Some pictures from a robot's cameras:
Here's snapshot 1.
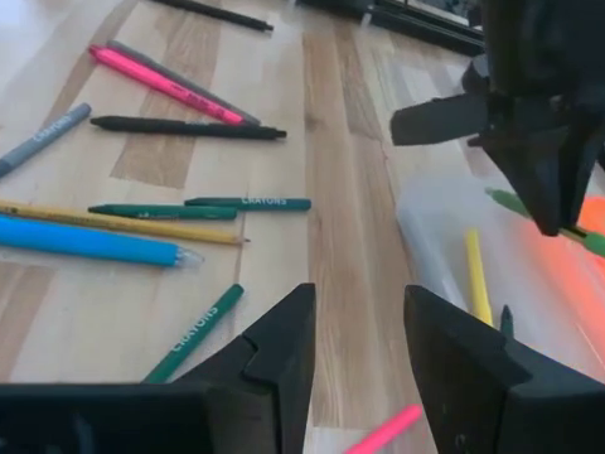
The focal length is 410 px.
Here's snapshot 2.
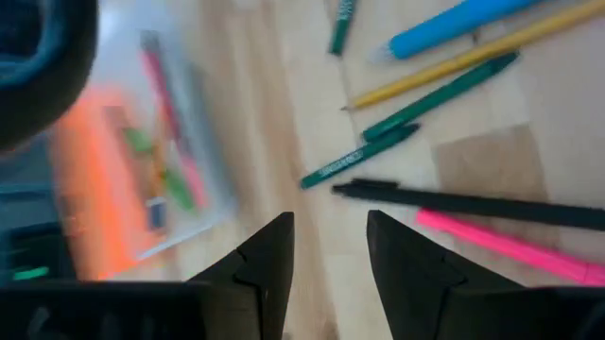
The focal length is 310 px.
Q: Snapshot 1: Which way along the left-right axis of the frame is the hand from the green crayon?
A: right
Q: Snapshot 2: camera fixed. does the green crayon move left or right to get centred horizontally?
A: left
